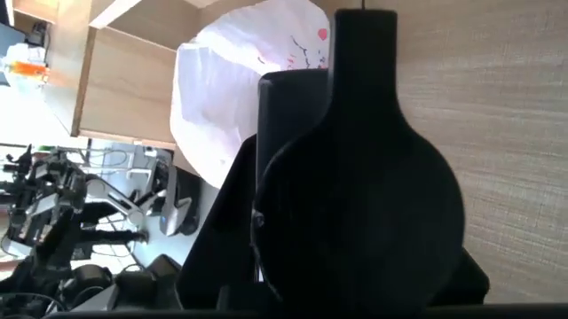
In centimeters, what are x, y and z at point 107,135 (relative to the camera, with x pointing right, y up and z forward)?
(-47.6, 7.0, 78.2)

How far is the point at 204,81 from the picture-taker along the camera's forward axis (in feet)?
1.819

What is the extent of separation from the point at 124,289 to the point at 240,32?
52.3cm

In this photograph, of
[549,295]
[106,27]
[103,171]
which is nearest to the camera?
[549,295]

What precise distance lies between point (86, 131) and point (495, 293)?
884mm

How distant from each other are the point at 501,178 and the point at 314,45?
0.956 ft

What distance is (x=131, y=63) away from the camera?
777mm

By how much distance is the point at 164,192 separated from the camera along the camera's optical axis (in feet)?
7.147

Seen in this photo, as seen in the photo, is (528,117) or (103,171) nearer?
(528,117)

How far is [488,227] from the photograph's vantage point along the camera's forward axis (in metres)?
0.303

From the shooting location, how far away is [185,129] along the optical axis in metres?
0.543

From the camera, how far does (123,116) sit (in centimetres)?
80.3

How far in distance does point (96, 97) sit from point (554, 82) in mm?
890

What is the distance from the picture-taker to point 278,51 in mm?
399

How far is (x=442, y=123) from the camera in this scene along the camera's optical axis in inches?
13.67

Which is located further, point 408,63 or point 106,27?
point 106,27

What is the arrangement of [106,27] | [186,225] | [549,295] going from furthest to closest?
1. [186,225]
2. [106,27]
3. [549,295]

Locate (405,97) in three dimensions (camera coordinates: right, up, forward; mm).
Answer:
(161, 84, 384)

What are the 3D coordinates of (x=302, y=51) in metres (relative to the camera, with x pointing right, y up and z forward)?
(0.027, 0.155, 0.412)

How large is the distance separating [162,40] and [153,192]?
166.6cm

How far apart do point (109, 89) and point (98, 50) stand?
0.321ft

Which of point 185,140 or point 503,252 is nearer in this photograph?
point 503,252

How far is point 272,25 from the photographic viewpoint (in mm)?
428
